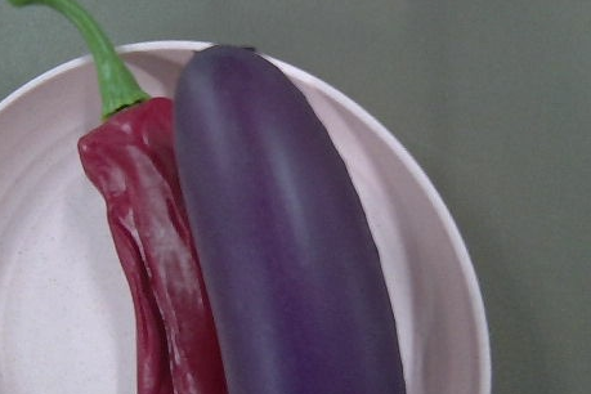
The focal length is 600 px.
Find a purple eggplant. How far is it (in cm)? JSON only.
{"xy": [290, 262], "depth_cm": 11.6}
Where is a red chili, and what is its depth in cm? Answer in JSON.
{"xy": [126, 155], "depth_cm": 17.3}
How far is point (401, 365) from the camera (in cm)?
12.6
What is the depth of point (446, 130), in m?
0.196
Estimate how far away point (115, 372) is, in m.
0.212
